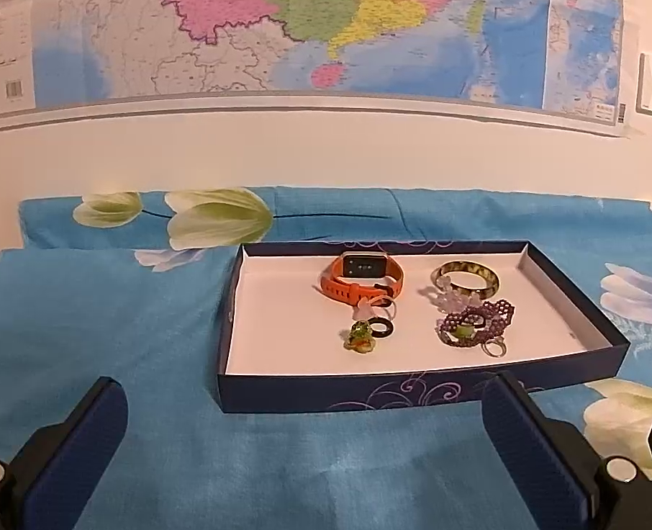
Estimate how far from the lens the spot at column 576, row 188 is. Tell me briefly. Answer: Roughly 54.4 cm from the viewpoint.
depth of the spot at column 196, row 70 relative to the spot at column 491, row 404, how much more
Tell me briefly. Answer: Roughly 33.1 cm farther from the camera.
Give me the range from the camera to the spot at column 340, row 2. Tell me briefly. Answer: Maybe 41.9 cm.
